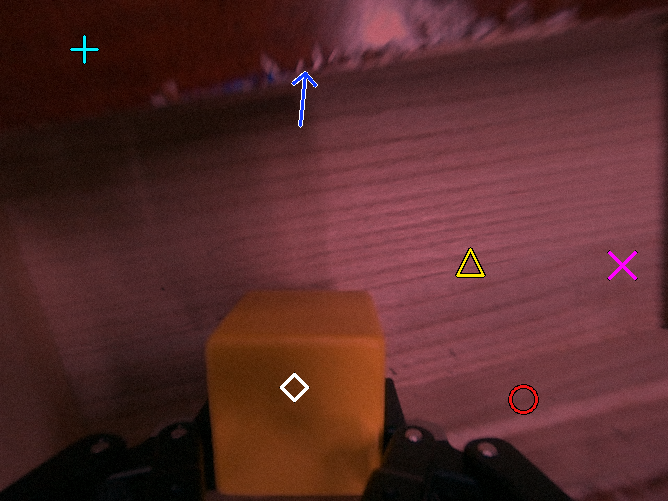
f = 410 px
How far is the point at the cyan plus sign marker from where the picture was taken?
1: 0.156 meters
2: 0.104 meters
2

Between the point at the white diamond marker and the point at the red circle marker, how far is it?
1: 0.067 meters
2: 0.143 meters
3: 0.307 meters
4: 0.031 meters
2

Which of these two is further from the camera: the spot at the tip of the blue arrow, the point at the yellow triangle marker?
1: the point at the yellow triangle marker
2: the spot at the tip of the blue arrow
1

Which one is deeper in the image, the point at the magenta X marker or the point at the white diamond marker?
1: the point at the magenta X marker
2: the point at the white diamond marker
1

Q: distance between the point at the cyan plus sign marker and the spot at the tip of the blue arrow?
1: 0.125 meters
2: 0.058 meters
2

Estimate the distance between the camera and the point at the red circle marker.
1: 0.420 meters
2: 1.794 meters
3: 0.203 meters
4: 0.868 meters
3

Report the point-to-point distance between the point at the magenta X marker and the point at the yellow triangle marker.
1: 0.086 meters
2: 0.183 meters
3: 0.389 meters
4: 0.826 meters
1

